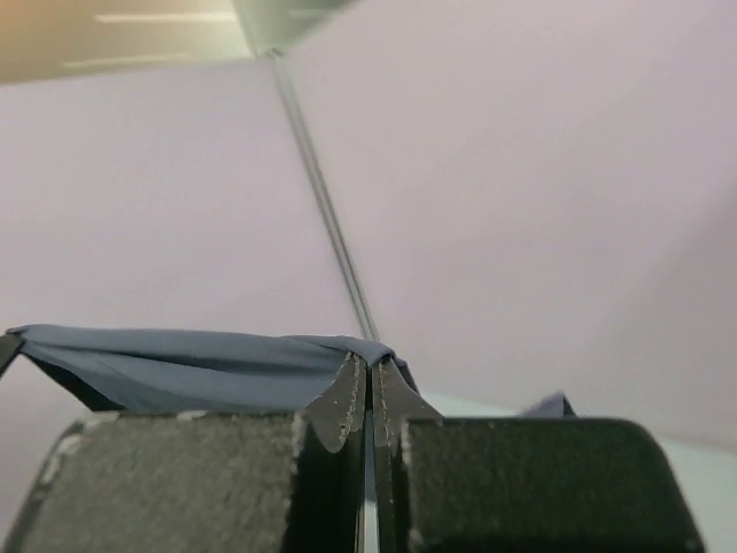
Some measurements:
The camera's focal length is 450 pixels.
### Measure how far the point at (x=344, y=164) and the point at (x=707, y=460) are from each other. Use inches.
The direct distance between the point at (x=344, y=164) and the point at (x=707, y=460) works out to 35.6 in.

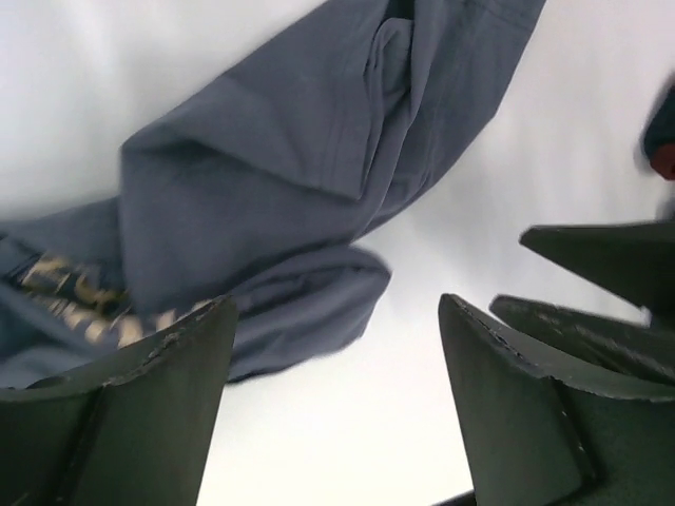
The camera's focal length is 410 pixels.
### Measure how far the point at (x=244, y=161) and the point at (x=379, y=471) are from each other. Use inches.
The direct distance between the point at (x=244, y=161) and the point at (x=379, y=471) works out to 11.0 in.

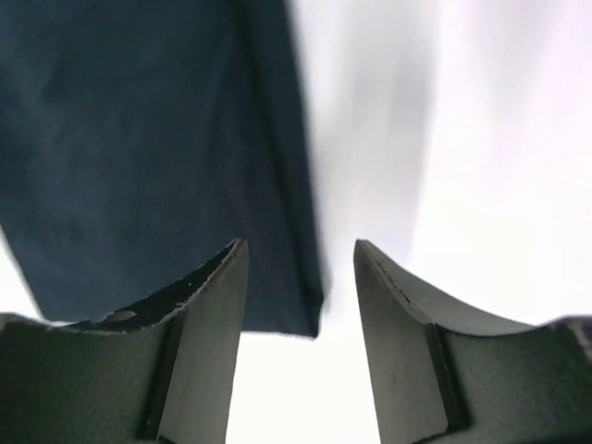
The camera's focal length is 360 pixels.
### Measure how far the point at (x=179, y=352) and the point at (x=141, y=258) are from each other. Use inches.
The direct distance between the point at (x=179, y=352) and the point at (x=141, y=258) works out to 8.5 in.

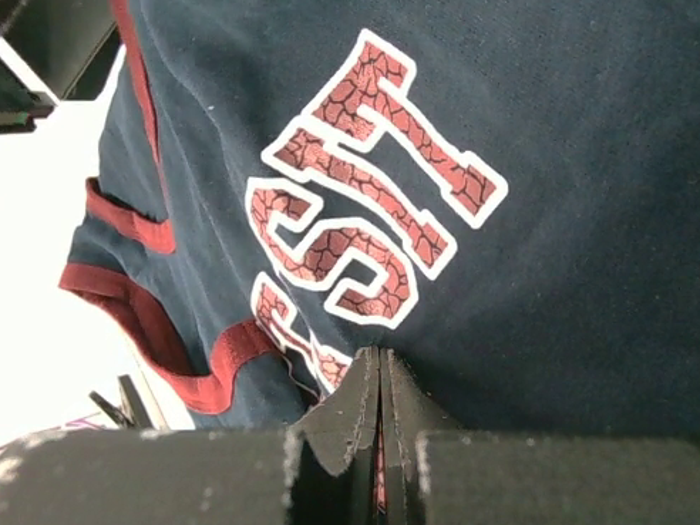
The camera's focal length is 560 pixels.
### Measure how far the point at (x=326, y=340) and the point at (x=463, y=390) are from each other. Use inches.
The direct distance between the point at (x=326, y=340) and the point at (x=463, y=390) works out to 2.0 in.

